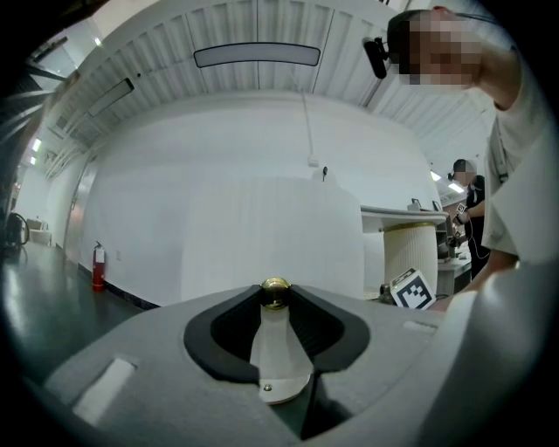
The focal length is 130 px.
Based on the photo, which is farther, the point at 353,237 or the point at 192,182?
the point at 192,182

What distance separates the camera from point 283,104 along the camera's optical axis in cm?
124.4

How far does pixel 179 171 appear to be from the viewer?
3.179 feet

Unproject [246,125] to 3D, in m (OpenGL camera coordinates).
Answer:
(-0.307, 0.958, -1.124)

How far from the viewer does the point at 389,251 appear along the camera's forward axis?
22.26 inches

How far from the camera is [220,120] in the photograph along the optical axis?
1131 mm

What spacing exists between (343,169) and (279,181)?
1.175 m

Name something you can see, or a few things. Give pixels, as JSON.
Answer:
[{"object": "brass knob", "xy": [275, 294]}]

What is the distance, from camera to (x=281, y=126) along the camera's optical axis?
114.1 cm

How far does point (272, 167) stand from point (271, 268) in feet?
3.339

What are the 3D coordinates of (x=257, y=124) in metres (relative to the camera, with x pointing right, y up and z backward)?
(-0.204, 0.968, -1.131)

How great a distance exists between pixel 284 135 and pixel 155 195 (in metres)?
1.285

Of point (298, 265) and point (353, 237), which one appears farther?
point (353, 237)

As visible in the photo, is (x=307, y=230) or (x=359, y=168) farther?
(x=359, y=168)

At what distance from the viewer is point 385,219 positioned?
1.379 ft

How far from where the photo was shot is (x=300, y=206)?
134 millimetres

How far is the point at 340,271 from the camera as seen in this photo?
0.454 ft

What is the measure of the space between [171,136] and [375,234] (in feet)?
7.234
